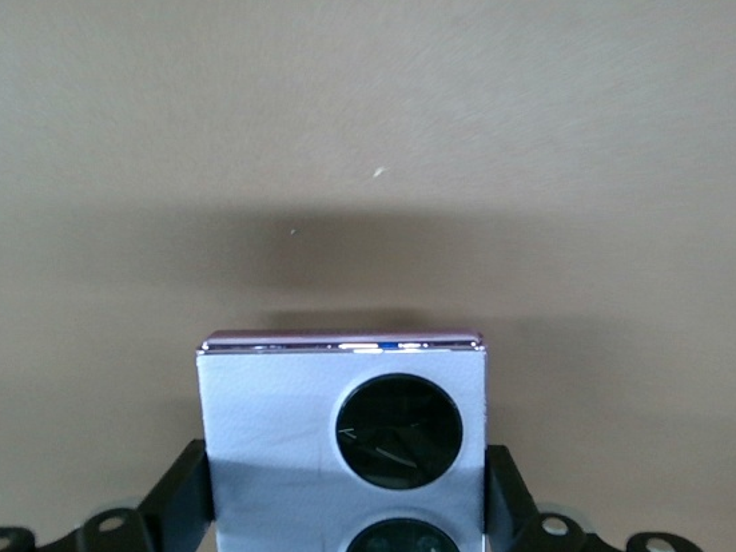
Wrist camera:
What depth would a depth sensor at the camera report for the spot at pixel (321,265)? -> In camera coordinates, the spot at pixel (321,265) has a depth of 18.7 cm.
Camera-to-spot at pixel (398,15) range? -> The spot at pixel (398,15) appears at a camera distance of 16.8 cm.
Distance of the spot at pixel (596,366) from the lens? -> The spot at pixel (596,366) has a depth from the camera of 18.7 cm.
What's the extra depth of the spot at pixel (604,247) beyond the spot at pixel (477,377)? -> The range offset of the spot at pixel (604,247) beyond the spot at pixel (477,377) is 5.1 cm.
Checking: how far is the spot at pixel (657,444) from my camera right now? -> The depth of the spot at pixel (657,444) is 19.1 cm.
